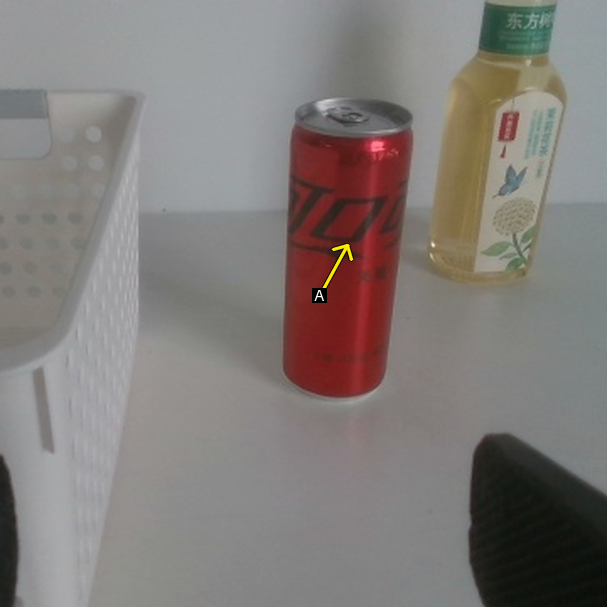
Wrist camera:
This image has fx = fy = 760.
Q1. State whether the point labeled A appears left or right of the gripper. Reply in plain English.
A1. I'm going with right.

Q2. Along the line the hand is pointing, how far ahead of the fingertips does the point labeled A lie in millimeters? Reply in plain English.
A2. Approx. 235 mm.

